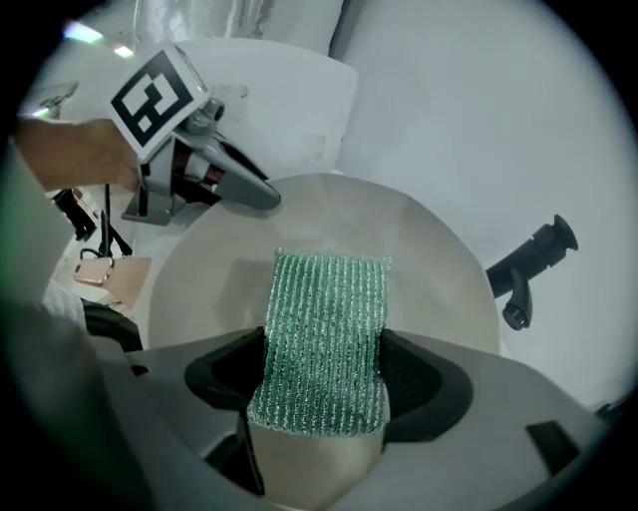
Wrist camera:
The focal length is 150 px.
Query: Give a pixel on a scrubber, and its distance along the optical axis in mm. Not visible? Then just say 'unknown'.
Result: [324, 339], 62 mm
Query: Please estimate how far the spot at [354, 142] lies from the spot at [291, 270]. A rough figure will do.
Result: 360 mm
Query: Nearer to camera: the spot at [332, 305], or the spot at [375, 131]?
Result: The spot at [332, 305]
